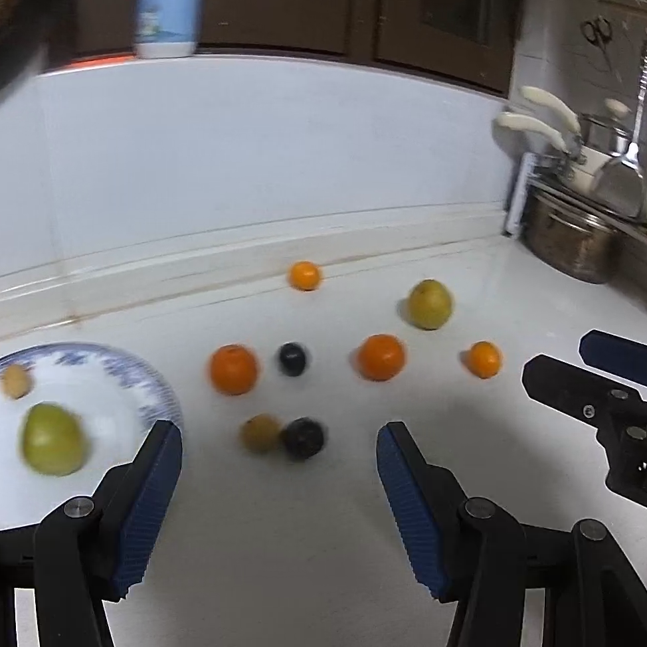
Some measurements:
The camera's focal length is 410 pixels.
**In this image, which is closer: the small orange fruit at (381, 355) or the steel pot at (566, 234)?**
small orange fruit

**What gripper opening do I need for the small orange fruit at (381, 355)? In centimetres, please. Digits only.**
4.1

